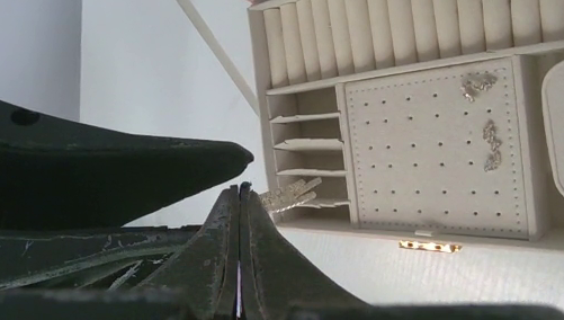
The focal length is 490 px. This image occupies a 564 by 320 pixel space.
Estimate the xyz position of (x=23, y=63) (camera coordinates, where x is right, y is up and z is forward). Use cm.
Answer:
(-36.7, 13.6, 65.5)

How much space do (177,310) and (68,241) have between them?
0.405 ft

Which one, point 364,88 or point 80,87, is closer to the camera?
point 364,88

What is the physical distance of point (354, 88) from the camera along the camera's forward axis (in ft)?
1.044

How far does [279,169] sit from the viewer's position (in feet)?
1.198

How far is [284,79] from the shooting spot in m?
0.357

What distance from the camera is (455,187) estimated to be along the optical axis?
28.7cm

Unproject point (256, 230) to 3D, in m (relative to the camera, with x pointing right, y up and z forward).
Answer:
(-0.006, -0.016, 0.108)

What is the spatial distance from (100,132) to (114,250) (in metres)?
0.045

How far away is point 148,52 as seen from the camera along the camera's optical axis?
562 millimetres

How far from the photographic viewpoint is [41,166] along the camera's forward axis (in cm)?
16.2

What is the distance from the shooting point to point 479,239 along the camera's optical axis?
28.0 centimetres

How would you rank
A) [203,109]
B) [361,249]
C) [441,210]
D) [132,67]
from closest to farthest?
1. [441,210]
2. [361,249]
3. [203,109]
4. [132,67]

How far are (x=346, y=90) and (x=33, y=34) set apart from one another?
531 mm

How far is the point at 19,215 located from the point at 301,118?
21.2cm

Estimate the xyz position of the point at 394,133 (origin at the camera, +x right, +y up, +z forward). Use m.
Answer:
(0.069, 0.017, 0.306)

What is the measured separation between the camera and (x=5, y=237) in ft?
0.450

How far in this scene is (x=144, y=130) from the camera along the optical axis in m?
0.590

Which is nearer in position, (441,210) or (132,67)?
(441,210)

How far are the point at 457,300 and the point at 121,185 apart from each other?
0.962 ft

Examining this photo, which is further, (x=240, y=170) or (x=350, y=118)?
(x=350, y=118)

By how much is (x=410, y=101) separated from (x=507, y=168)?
6.5 cm

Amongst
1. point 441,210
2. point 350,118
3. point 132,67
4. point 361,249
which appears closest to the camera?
point 441,210
